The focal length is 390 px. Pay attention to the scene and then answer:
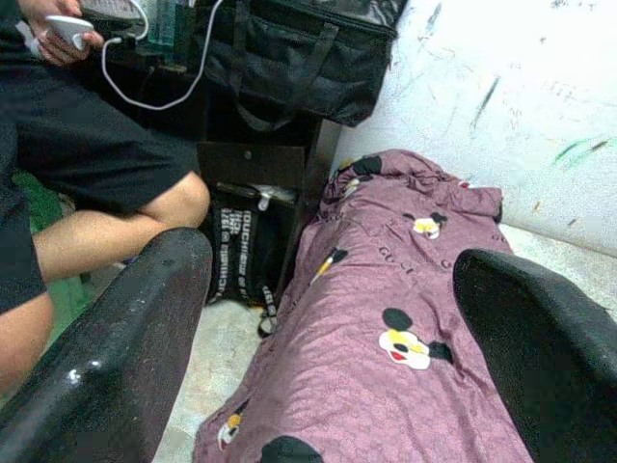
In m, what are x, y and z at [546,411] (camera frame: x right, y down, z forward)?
(0.040, 0.031, 0.068)

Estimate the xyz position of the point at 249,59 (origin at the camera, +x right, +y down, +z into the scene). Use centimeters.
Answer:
(-14.1, -38.5, 87.7)

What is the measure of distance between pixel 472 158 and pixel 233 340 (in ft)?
3.056

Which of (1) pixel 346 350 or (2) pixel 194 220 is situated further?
(2) pixel 194 220

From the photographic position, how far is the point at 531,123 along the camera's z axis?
1.187 metres

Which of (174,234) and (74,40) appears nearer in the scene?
(174,234)

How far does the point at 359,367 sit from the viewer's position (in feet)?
1.953

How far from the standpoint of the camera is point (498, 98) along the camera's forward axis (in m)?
1.181

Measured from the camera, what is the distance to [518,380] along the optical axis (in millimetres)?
76

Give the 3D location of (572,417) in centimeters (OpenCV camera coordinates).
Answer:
(4.1, 2.9, 6.1)

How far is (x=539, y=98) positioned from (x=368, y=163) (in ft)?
1.742

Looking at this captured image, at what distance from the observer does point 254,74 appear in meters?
0.883

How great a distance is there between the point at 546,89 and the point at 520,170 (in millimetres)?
245

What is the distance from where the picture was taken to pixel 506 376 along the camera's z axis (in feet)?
0.263

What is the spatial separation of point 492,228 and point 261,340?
74.0 centimetres

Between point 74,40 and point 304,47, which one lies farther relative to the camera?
point 304,47

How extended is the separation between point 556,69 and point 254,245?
1003 mm

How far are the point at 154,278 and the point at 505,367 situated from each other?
0.236ft

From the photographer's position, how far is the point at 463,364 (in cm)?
62.4

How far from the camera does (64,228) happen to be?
68.4 centimetres

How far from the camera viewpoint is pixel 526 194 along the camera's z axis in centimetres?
126.9

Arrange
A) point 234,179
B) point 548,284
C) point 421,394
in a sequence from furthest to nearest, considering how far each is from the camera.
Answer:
point 234,179, point 421,394, point 548,284

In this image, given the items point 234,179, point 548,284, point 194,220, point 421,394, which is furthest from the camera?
point 234,179
